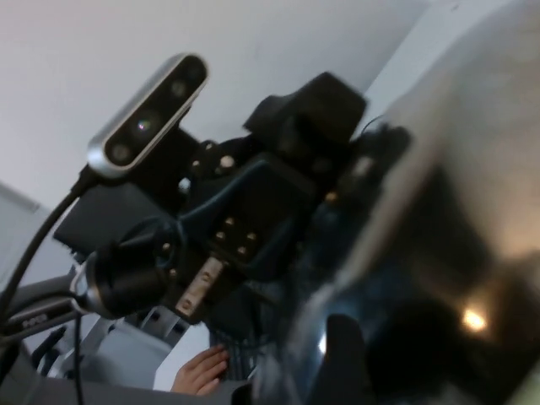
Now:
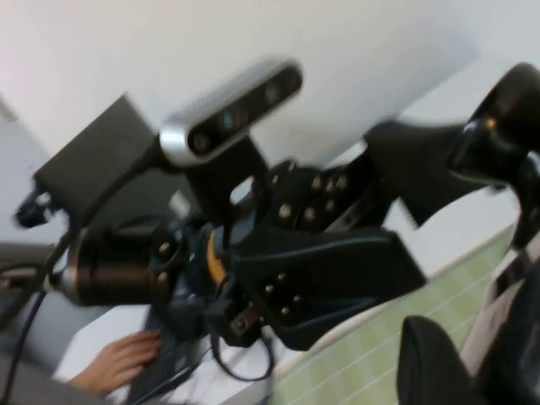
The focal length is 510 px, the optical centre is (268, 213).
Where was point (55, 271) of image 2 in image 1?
[79, 294]
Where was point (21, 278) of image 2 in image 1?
[55, 309]
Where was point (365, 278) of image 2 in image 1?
moved
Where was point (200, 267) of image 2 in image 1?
moved
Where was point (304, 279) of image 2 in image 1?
moved
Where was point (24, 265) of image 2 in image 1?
[55, 297]
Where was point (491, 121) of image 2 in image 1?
moved
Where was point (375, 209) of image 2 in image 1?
moved
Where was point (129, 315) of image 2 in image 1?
[196, 340]
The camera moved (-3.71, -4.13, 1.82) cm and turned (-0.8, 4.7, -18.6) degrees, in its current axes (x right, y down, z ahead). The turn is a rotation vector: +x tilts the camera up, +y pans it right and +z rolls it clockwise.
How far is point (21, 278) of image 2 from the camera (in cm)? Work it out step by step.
Same point in image 1: (55, 309)
Lens distortion: small
Corrected for the turn = (55, 309) rotated by (0.8, -4.7, 18.6) degrees = (-14, 223)
Shift in y = 223 - 278 = -55 px
Pixels from centre = 223 - 213 = 10 px
Depth = (focal length · move down - pixels from centre · move ahead) / shift = (510 · (-4.13) - 10 · 1.82) / (-55) = (-2106.3 - 18.2) / (-55) = -2124.5 / (-55) = 38.6 cm
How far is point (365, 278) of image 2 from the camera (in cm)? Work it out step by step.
Same point in image 1: it moved, so can't triangulate
Depth by eye ≈ 18.2 cm
